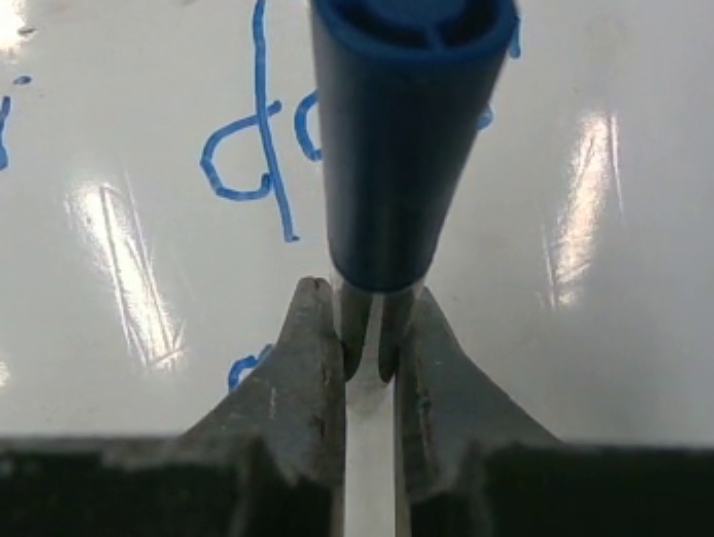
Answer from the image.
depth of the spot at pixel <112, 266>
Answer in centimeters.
19.9 centimeters
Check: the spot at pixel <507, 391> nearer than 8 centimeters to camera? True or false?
false
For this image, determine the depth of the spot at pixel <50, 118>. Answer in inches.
7.6 inches
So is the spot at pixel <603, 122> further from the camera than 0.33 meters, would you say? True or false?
false
